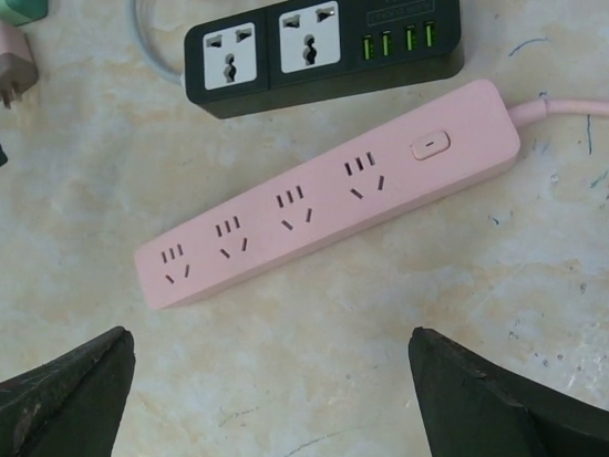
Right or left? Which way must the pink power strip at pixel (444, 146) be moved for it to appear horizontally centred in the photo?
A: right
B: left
B
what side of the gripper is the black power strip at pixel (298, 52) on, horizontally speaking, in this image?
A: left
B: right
B
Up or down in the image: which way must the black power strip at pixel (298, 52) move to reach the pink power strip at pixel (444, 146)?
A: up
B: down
B
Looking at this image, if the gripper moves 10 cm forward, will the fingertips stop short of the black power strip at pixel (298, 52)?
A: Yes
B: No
A
